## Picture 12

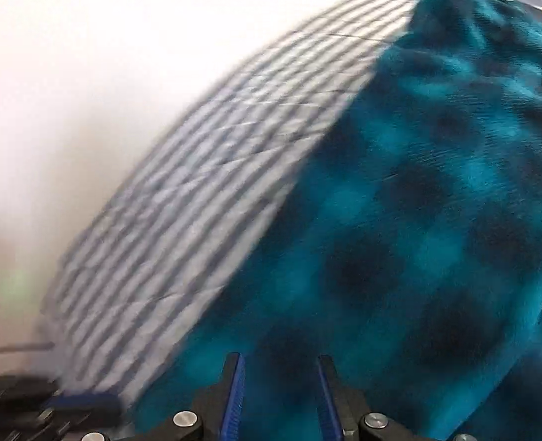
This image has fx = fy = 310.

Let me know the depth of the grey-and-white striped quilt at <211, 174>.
That's 33.5 cm.
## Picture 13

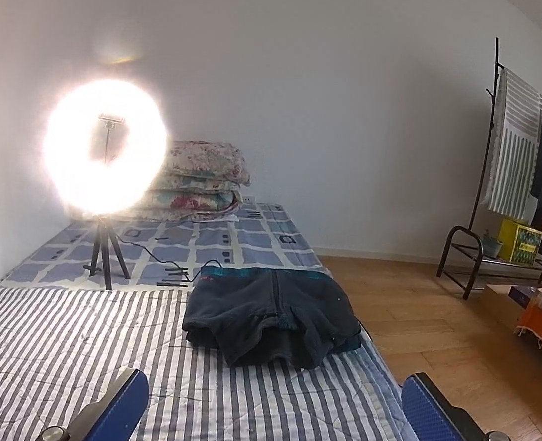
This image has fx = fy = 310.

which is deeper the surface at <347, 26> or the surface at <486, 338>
The surface at <347, 26> is more distant.
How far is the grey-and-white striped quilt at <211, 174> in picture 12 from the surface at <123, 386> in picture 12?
They're about 23.8 cm apart.
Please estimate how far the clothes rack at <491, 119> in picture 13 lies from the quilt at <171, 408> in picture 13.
roughly 250.4 cm
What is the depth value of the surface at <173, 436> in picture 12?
6.3 cm.
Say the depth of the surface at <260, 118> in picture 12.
Estimated at 35.2 cm.
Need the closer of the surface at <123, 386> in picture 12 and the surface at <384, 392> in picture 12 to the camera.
The surface at <384, 392> in picture 12, it seems.
